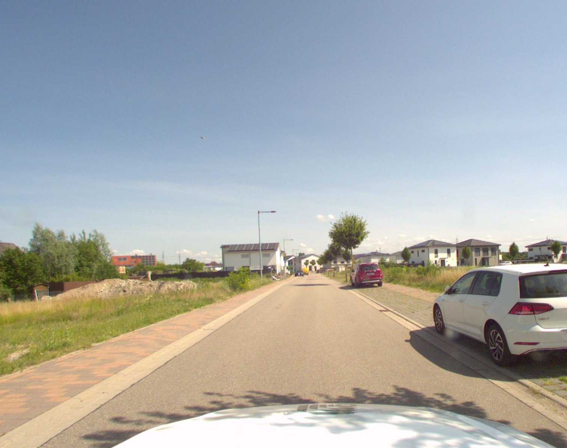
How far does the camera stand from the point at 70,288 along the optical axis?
170 feet

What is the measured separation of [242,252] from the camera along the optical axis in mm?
78985

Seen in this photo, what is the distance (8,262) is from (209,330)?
45.0 meters

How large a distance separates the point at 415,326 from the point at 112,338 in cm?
715

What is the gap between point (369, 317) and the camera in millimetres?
10467

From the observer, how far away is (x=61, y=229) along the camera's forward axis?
55278mm

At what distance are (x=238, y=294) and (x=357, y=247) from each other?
43.1 ft

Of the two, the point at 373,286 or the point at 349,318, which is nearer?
the point at 349,318

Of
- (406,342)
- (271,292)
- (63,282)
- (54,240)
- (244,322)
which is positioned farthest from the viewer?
(54,240)

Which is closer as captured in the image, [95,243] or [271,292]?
[271,292]

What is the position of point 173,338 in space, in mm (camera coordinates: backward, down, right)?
(-8021, 2468, -2355)

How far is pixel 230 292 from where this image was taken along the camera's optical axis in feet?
73.5

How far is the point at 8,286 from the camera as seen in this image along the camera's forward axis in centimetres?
4337

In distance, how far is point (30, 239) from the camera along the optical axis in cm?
5970

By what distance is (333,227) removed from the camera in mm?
31262

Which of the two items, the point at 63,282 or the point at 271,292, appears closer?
the point at 271,292

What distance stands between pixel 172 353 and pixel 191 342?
0.95 m

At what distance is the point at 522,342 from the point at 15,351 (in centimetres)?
902

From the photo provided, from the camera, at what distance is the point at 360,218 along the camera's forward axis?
30.8 metres

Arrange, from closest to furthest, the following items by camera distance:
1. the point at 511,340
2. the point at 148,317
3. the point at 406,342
the point at 511,340 < the point at 406,342 < the point at 148,317

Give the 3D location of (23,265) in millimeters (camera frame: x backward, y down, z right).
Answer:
(-43645, 4742, -28507)

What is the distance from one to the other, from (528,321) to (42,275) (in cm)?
5202

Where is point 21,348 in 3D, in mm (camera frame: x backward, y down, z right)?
(-7770, 2501, -5222)
